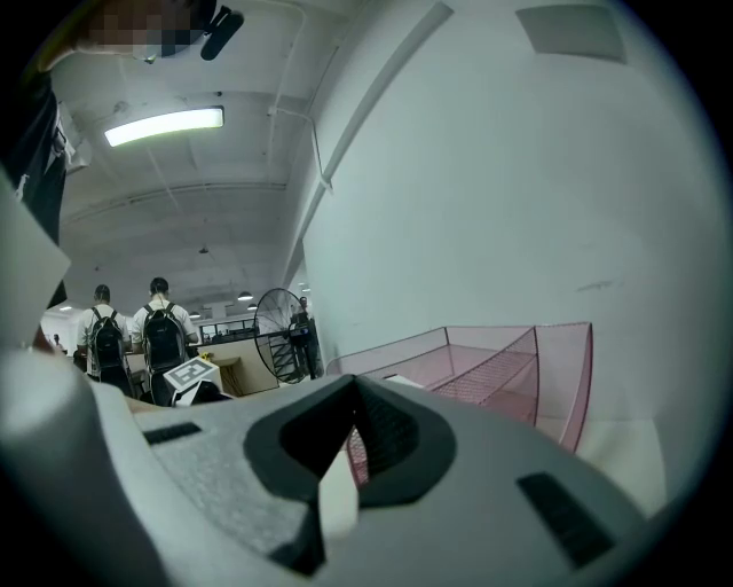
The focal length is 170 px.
Let me know the depth of the surface at <338, 221>. Use centimeters.
108.7

From this vantage point, how far off is the surface at <493, 225> (centimeters)?
35.4

what is distance of the surface at <245, 266> to the camera
Use centimeters.
418.8

Find the difference in distance from the camera, the surface at <349, 345> versus the surface at <403, 300>. Use centimeters.
50.2

Distance from camera: which is greater, the surface at <417, 308> or the surface at <252, 256>?
surface at <252, 256>

